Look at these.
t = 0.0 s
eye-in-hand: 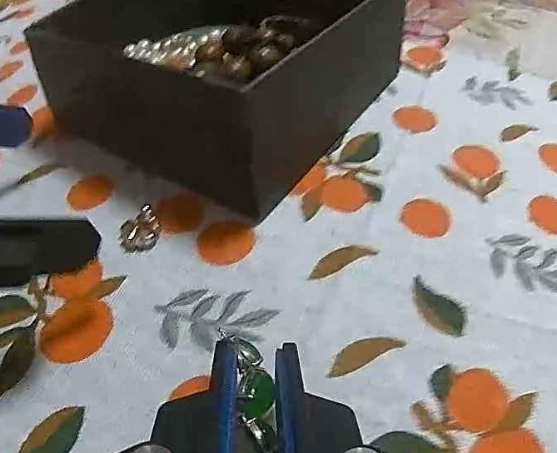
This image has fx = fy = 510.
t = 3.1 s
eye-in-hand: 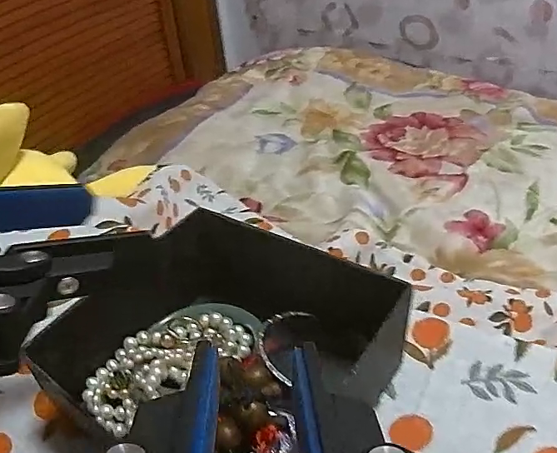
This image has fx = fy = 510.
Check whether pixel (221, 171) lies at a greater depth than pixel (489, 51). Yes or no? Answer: No
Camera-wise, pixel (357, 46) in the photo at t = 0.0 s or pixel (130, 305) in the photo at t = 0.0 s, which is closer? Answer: Pixel (130, 305) in the photo at t = 0.0 s is the nearer one.
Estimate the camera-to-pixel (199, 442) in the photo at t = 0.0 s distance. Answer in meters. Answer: Pixel (199, 442) in the photo at t = 0.0 s sits about 0.085 m away.
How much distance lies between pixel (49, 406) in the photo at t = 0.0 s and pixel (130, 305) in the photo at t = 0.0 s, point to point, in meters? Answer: Somewhere around 0.044 m.
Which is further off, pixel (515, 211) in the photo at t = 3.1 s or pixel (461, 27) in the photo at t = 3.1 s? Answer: I think pixel (461, 27) in the photo at t = 3.1 s.
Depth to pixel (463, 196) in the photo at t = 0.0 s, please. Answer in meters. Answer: Somewhere near 0.193 m.
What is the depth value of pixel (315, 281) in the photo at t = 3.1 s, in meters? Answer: The depth is 0.249 m.
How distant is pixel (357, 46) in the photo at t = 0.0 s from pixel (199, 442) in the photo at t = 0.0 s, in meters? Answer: They're about 0.163 m apart.
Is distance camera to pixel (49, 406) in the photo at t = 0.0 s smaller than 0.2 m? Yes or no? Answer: Yes
